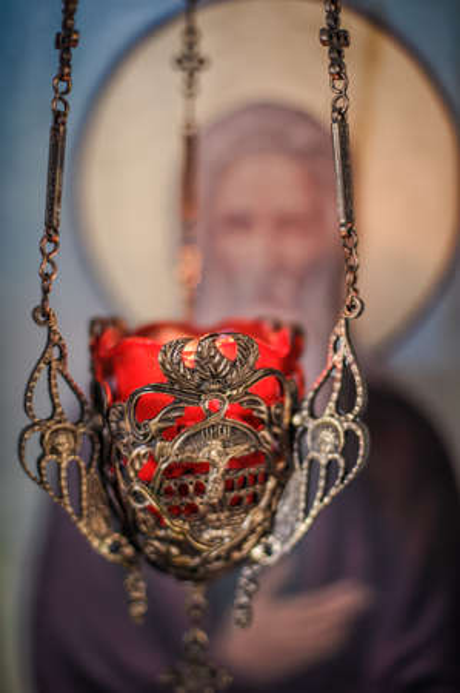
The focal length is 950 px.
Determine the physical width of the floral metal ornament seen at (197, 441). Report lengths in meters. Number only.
0.069
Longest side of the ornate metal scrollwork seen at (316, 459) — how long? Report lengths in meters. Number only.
0.129
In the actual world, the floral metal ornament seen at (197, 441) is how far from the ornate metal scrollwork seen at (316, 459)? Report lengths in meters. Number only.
0.060
